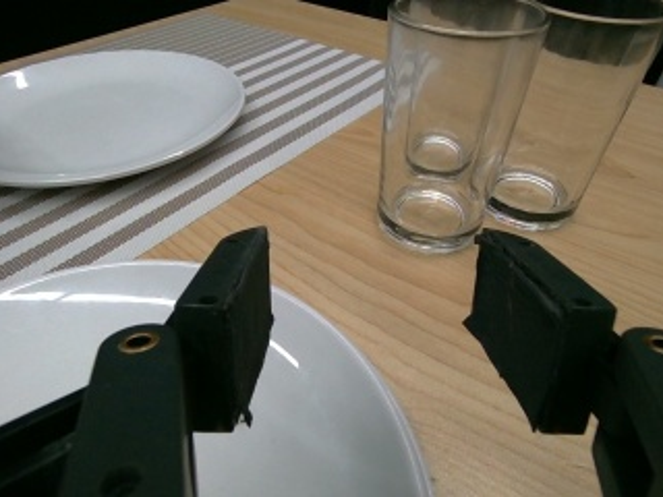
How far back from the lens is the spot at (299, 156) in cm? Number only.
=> 30.1
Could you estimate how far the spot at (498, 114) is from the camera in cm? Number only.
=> 18.0
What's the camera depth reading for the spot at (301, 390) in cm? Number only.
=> 16.1
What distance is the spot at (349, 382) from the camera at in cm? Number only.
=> 15.5
